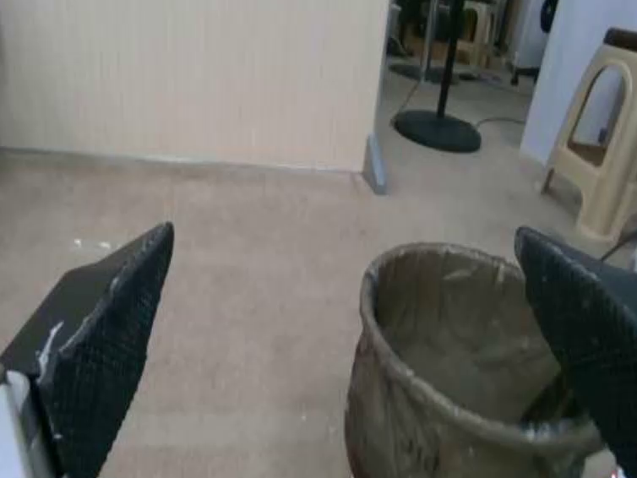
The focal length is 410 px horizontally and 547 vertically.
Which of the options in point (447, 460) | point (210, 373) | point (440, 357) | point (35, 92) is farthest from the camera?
point (35, 92)

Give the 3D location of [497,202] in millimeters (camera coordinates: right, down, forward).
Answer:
(621, -96, 1464)

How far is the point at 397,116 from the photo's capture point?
6.594 ft

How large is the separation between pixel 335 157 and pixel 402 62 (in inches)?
87.69

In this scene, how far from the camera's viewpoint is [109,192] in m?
1.105

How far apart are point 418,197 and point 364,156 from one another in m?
0.213

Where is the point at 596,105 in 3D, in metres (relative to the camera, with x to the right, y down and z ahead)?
(1.043, -0.375, 1.586)

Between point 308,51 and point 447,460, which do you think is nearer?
point 447,460

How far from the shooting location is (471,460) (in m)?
0.351

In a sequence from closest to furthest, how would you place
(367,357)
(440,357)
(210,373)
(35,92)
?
(367,357), (440,357), (210,373), (35,92)

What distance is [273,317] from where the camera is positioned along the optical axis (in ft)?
2.690

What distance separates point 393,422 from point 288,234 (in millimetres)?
724

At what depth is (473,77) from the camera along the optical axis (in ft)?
10.895

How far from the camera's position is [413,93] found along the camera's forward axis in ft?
8.583

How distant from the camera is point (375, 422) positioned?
1.336ft

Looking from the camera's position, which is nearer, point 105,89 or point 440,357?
point 440,357

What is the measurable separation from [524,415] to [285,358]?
0.384 m

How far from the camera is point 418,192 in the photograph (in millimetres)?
1429

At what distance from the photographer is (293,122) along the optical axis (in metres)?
1.367

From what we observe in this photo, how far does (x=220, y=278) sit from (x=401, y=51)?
3101 mm

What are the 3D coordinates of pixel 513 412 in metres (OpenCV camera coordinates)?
(0.237, 0.159, 0.513)

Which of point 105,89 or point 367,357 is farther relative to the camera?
point 105,89

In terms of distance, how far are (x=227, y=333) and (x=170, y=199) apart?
0.480 metres
